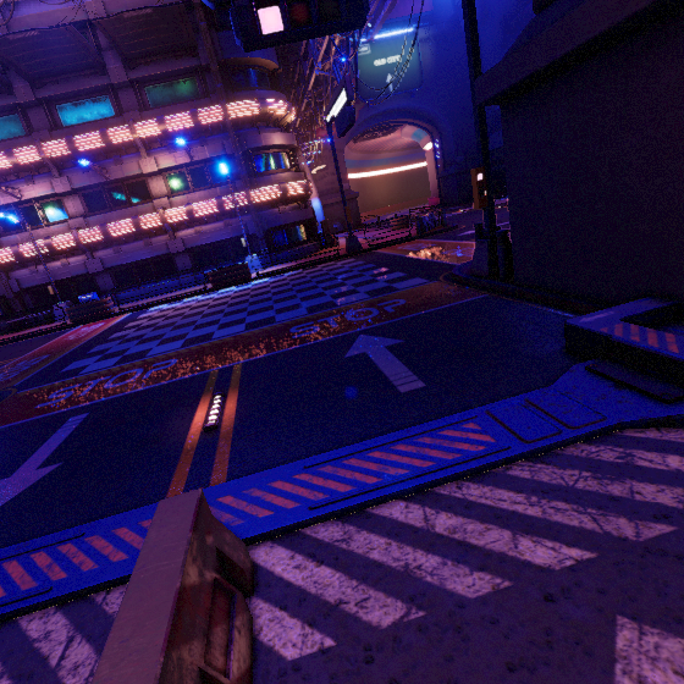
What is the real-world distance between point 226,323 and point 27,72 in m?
19.7

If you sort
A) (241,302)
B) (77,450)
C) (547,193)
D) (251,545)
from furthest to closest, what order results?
1. (241,302)
2. (547,193)
3. (77,450)
4. (251,545)

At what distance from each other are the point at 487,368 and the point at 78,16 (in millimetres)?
27762

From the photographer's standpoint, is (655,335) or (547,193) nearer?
(655,335)

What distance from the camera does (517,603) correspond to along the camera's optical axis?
240cm

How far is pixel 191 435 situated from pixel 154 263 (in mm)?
22501

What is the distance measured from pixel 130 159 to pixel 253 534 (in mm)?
25304

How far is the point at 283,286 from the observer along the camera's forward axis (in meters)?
16.9

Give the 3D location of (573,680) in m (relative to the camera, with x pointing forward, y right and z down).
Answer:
(2.00, 1.15, 1.69)

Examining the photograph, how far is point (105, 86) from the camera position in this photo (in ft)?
69.4

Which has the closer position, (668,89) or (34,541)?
(34,541)

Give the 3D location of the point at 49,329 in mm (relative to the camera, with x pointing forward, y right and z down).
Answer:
(20074, -15604, -674)

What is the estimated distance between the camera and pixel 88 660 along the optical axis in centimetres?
256

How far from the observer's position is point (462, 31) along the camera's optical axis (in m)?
43.6

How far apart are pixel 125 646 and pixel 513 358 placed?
5.20m

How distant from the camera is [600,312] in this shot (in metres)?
5.29

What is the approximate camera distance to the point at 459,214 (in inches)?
1311

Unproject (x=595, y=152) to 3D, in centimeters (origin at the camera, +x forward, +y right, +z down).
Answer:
(566, 353, -266)

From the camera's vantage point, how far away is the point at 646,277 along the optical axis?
543cm

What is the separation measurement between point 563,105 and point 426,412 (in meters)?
5.05

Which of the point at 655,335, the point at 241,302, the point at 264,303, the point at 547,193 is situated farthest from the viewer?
the point at 241,302

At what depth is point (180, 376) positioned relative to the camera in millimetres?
8012

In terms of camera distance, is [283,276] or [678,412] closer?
[678,412]
